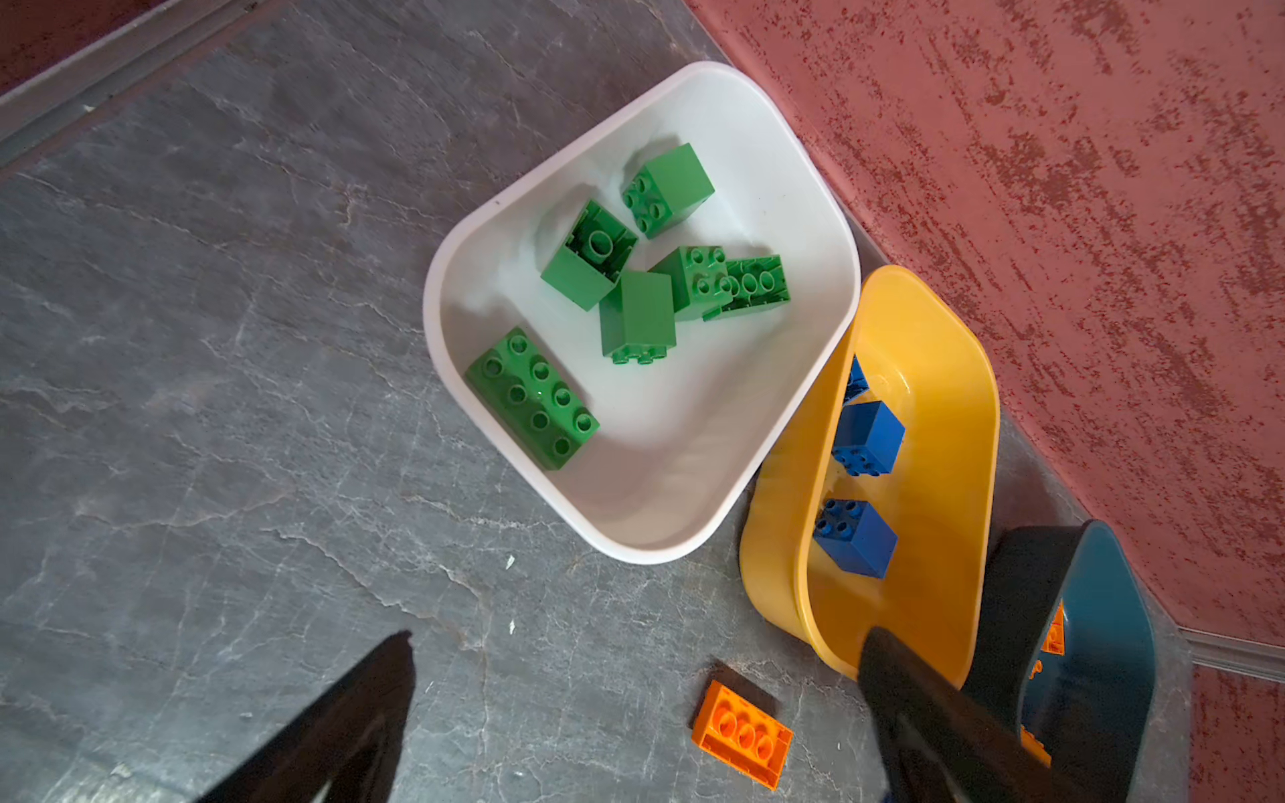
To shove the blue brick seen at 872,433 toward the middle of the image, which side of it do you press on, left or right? right
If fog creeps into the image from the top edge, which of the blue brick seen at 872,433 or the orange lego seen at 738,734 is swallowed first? the blue brick
